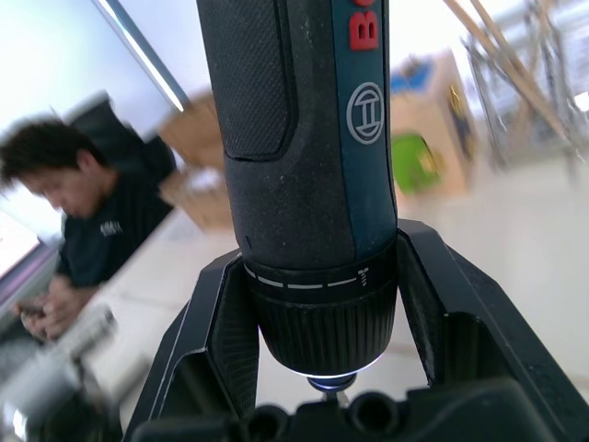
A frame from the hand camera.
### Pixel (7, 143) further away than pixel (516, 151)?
Yes.

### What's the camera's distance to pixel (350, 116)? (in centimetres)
6 cm.

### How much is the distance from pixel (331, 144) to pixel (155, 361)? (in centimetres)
5 cm.

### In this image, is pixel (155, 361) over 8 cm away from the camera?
No.

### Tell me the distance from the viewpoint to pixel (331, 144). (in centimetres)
6 cm.

